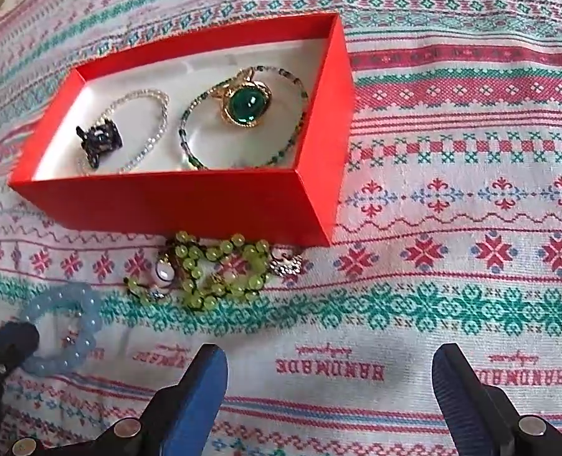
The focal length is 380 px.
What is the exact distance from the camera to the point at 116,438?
0.235 ft

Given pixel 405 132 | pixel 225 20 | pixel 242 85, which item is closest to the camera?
pixel 242 85

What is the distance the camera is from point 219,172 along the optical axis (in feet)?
0.42

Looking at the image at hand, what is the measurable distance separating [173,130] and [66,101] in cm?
10.2

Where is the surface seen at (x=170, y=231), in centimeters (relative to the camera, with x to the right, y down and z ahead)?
(-5.6, 0.1, 18.8)

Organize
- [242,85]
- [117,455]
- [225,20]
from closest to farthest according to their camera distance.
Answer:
1. [117,455]
2. [242,85]
3. [225,20]

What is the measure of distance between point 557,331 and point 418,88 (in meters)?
0.14

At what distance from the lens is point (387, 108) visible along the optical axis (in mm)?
192

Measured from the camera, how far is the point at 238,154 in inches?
6.35

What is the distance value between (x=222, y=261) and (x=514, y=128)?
15.6 centimetres

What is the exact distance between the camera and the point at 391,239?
0.16 meters

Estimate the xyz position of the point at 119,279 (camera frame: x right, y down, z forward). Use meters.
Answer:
(-0.088, 0.026, 0.194)

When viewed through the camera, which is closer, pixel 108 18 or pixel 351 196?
pixel 351 196

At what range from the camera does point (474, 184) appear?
0.16 meters

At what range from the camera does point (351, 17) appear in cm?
21.8

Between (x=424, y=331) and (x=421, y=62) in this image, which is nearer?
(x=424, y=331)

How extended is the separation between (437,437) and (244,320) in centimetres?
9.1

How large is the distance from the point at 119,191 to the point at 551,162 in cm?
19.6

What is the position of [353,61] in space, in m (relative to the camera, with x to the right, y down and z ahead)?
(0.040, -0.099, 0.209)

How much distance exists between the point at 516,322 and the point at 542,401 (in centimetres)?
3.3

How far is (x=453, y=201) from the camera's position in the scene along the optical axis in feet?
0.51

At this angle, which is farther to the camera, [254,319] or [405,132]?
[405,132]

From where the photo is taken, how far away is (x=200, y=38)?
18.5 centimetres
